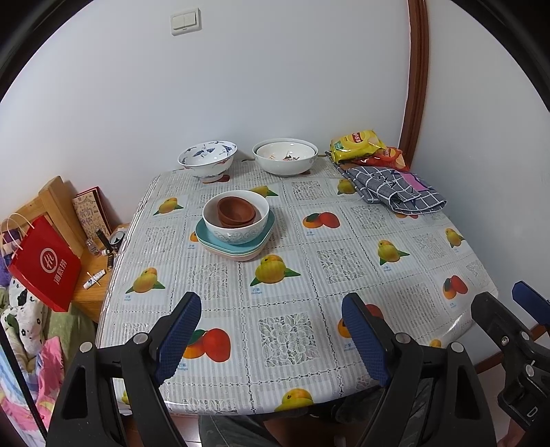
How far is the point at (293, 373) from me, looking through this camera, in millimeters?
Around 249 mm.
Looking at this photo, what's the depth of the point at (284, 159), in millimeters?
The camera is 664 mm from the point at (284, 159).
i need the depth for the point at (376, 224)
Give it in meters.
Roughly 0.454 m from the viewpoint.
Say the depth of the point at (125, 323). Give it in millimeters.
Somewhere near 290 mm.
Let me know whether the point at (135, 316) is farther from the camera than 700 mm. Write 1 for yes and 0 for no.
0
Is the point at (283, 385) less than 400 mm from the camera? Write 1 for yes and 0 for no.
1
